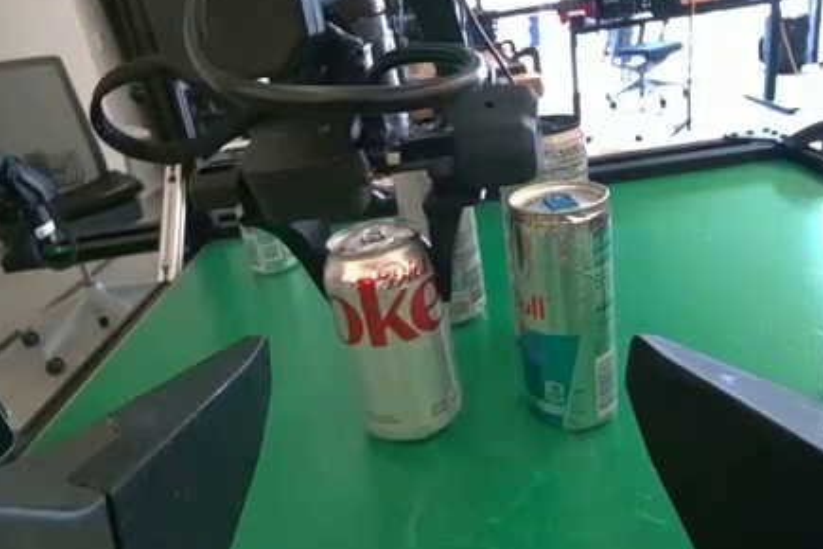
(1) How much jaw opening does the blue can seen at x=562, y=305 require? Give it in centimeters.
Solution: ~5.2 cm
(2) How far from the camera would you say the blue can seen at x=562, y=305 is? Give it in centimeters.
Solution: ~33.1 cm
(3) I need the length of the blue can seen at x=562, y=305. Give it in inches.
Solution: ~5.7 in
